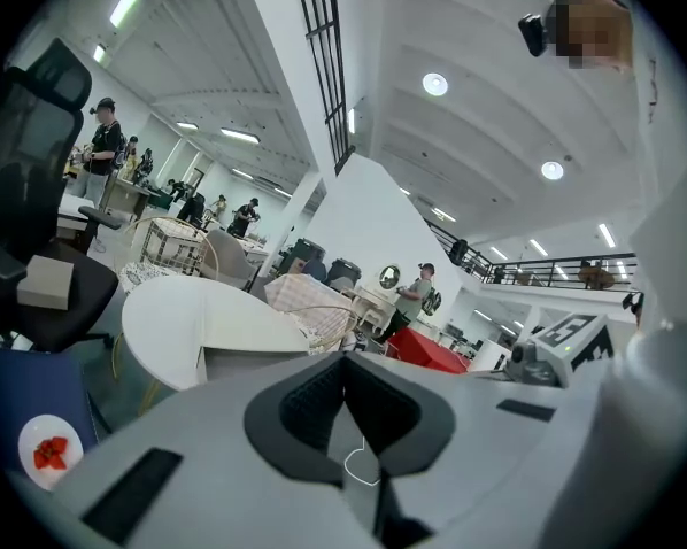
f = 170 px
Could you figure out which of the surface at [424, 237] and the surface at [325, 146] is farther away?
The surface at [424, 237]
For the surface at [224, 190] and the surface at [262, 262], how much farther from the camera is the first? [cm]
About 221 cm
Looking at this photo, what's the depth of the surface at [305, 159]? [cm]
About 336 cm
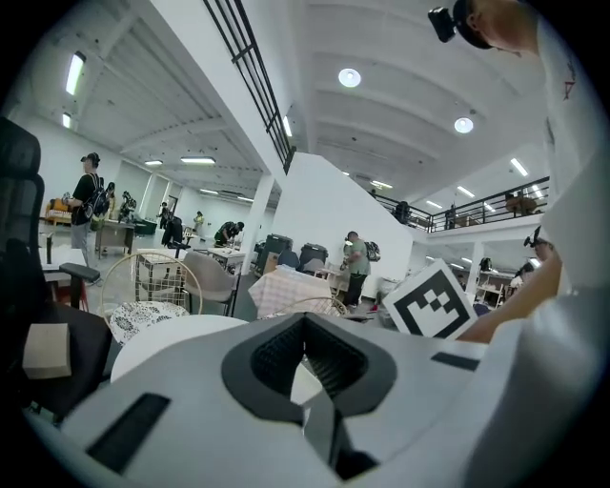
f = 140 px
Could you figure out which of the surface at [287, 297] and the surface at [383, 213] is farther away?
The surface at [383, 213]
For the surface at [328, 179] and the surface at [417, 294], how much farther from the camera is the first? [cm]
About 373 cm
Looking at this photo, what's the depth of the surface at [190, 129]? [cm]
About 176 cm
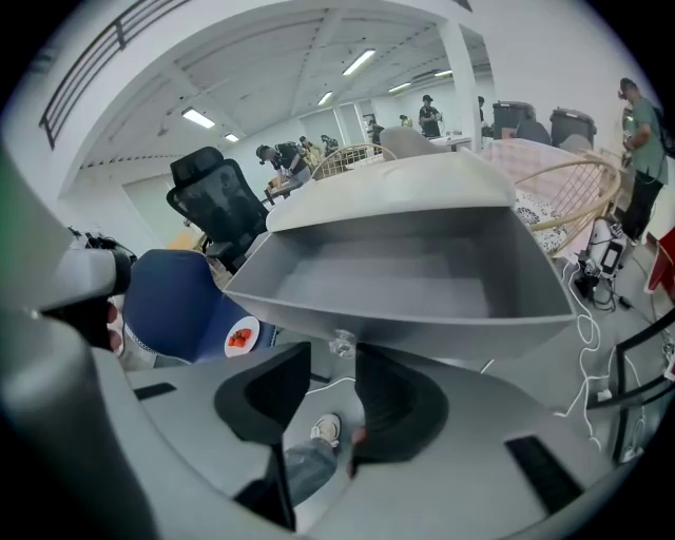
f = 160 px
Could you figure out which of the surface at [391, 142] and the surface at [255, 235] is farther away?
The surface at [255, 235]
For the surface at [389, 154] and the surface at [355, 203], how much farther from the camera is the first? [cm]
About 62 cm
Looking at this photo, what's the depth of the surface at [340, 394]? [cm]
About 61 cm
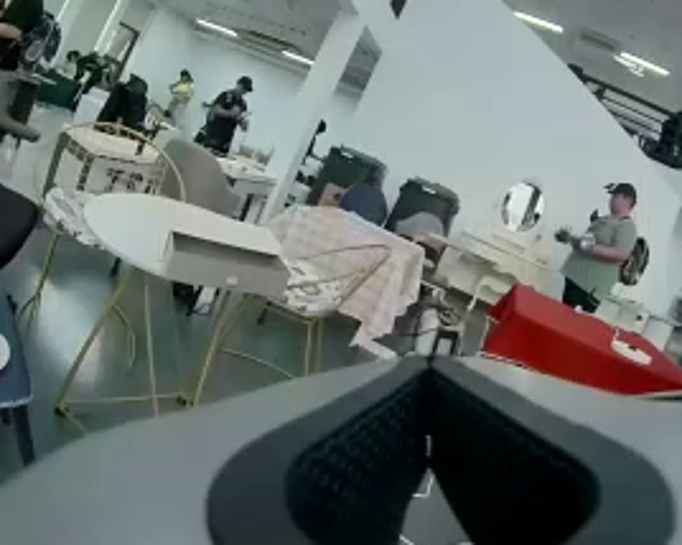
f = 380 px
Could you figure out which of the surface at [108, 273] and the surface at [362, 16] is farther away?
The surface at [362, 16]
Looking at this photo, what's the depth of the surface at [69, 148]? [cm]
About 202 cm
